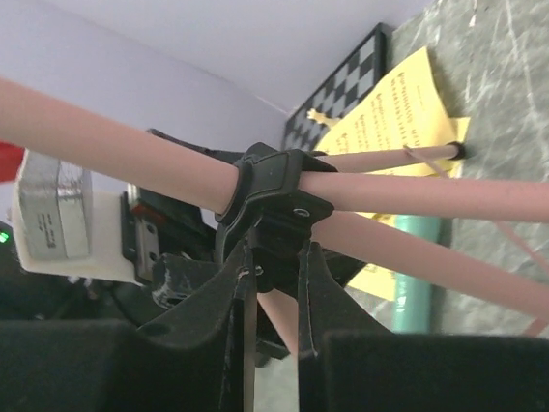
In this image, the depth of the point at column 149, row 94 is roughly 86.6cm.
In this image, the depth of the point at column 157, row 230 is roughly 23.4cm.
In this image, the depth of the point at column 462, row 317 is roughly 36.2cm.
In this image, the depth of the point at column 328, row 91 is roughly 74.7cm.
